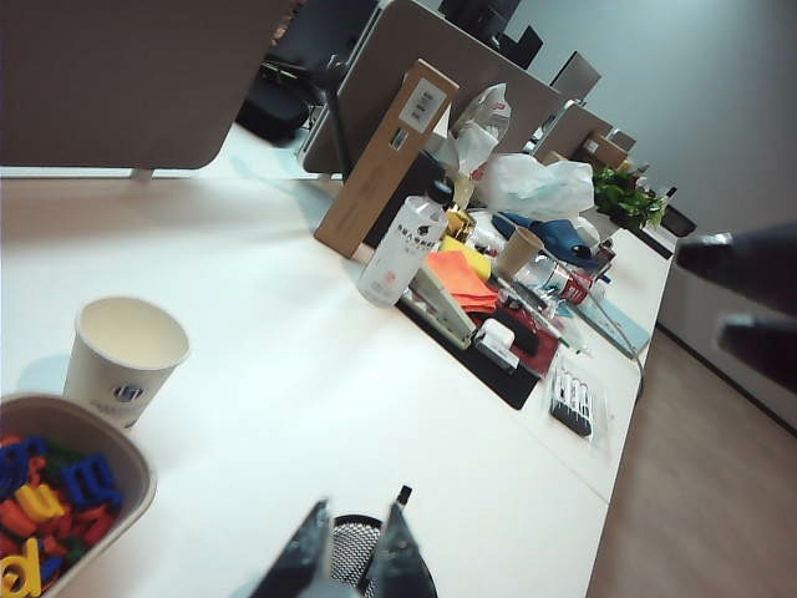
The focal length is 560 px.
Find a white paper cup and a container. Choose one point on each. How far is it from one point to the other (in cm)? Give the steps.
White paper cup: at (128, 348), depth ≈ 39.3 cm
Container: at (47, 416), depth ≈ 36.3 cm
Offset in the image plane ≈ 5.6 cm
Depth offset = 39.3 - 36.3 = 3.0 cm
Distance = √(offset in the image plane² + depth offset²) = √(5.6² + 3.0²) = 6.4 cm
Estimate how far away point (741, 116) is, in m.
3.869
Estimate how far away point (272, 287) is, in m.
0.693
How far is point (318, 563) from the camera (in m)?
0.084
